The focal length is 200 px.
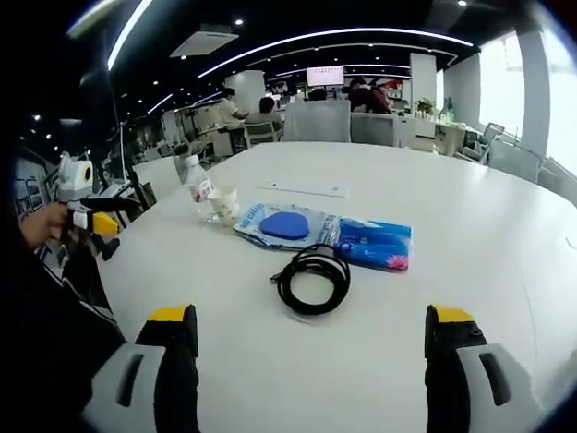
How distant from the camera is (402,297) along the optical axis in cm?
24.4

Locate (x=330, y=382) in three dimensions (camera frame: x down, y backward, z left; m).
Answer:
(0.199, -0.167, -0.045)

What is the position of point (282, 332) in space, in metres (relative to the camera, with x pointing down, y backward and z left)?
(0.161, -0.238, 0.011)

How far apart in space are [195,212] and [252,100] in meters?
5.011

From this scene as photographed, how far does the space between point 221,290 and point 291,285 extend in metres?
0.127

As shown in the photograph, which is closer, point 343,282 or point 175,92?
point 343,282

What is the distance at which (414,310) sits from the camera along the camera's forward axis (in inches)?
8.63

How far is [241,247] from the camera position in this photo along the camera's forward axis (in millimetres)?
406

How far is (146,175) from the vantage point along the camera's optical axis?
5.731 feet

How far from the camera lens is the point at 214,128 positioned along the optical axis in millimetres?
4283

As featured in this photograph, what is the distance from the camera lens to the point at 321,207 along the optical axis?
490mm

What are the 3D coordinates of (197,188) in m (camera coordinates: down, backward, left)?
(-0.070, -0.452, 0.231)

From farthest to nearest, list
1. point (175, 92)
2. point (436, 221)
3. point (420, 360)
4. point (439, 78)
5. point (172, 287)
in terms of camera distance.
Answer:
point (175, 92) → point (439, 78) → point (436, 221) → point (172, 287) → point (420, 360)

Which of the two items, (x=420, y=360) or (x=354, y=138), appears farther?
(x=354, y=138)

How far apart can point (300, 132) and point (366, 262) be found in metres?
1.178

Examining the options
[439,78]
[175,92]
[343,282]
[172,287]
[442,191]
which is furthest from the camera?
[175,92]

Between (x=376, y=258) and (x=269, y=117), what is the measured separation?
2912 millimetres

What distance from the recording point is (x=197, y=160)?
44.0cm

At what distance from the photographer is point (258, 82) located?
14.930 ft

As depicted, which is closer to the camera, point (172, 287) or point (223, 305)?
point (223, 305)

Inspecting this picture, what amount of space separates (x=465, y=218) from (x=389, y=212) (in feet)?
0.746

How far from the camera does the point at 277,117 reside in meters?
2.774

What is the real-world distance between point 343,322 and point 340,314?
15 millimetres
